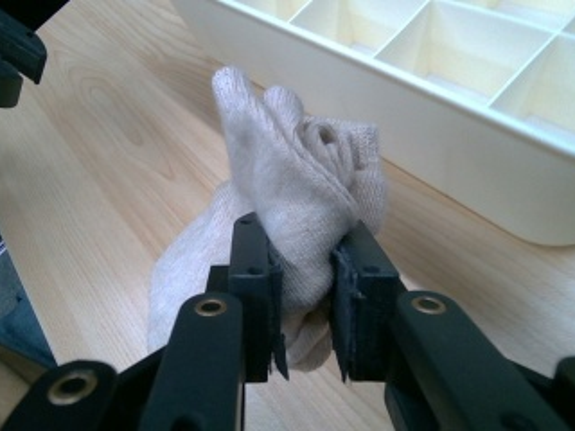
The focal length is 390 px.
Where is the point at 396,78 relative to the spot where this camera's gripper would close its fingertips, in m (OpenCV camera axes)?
(0.036, -0.054, 0.026)

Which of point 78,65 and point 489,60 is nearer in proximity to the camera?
point 489,60

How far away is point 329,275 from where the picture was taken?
8.4cm

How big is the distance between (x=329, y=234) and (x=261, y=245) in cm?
1.4

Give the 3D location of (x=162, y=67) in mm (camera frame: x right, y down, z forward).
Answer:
(-103, -122, 315)

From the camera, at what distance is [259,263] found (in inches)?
2.87

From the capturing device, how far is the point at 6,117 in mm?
355

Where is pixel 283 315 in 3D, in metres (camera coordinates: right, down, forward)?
(-0.001, 0.022, 0.085)

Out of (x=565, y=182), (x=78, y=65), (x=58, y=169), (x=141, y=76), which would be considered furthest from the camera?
(x=78, y=65)

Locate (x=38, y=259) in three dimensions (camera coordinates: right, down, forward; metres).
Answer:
(-0.175, 0.031, 0.262)

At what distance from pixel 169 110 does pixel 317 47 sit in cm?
16.4

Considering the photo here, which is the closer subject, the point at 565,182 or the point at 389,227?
the point at 565,182

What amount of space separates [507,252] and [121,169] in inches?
9.59

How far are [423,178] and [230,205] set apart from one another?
0.13 meters

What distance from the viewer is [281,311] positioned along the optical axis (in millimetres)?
84

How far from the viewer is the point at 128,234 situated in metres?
0.25

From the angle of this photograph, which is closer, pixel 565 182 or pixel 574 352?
pixel 565 182

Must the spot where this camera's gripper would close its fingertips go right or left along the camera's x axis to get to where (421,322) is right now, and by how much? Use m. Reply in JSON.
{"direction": "right", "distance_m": 0.020}

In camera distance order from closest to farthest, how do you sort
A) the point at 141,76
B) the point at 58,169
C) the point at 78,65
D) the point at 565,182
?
the point at 565,182
the point at 58,169
the point at 141,76
the point at 78,65

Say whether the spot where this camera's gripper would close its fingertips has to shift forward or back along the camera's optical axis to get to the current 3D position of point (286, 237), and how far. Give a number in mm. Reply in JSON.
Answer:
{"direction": "back", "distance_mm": 32}

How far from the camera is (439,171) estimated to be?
0.18 meters

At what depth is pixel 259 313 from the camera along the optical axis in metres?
0.07

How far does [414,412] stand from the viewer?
6.4 cm

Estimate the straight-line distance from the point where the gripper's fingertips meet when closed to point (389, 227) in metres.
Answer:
0.10

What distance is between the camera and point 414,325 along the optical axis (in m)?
0.06

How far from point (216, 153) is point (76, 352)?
148 millimetres

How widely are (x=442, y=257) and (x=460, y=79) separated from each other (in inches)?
3.95
